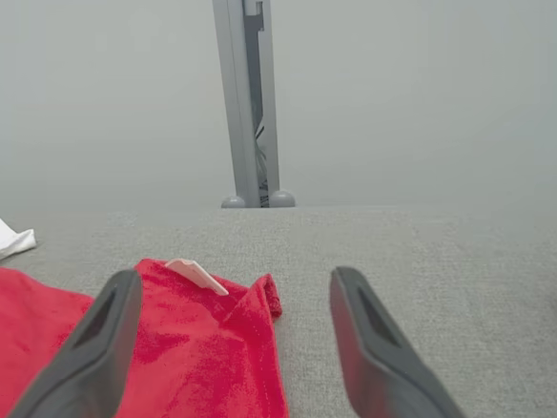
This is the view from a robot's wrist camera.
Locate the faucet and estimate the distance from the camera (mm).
not found

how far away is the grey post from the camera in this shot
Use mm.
around 635 mm

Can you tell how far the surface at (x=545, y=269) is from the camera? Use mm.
around 306 mm

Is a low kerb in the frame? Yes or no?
no

